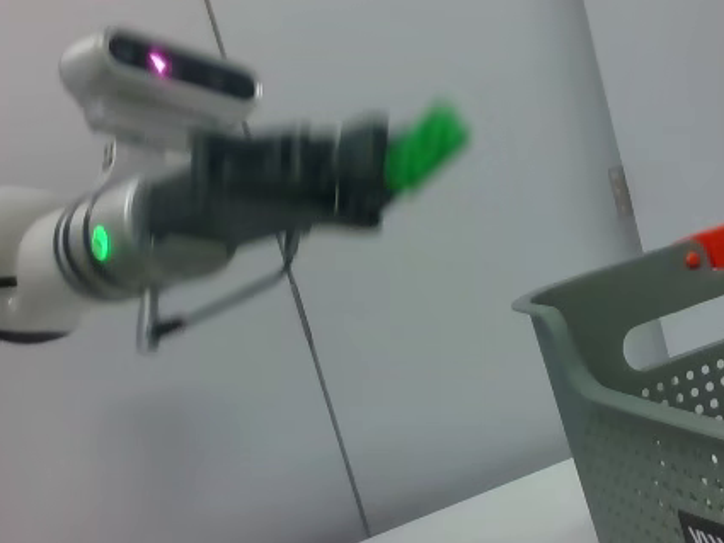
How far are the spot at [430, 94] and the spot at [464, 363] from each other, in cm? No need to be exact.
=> 23 cm
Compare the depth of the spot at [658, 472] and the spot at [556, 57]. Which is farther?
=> the spot at [556, 57]
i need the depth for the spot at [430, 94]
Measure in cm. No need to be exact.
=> 85 cm
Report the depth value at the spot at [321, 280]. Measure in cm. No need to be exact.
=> 84 cm
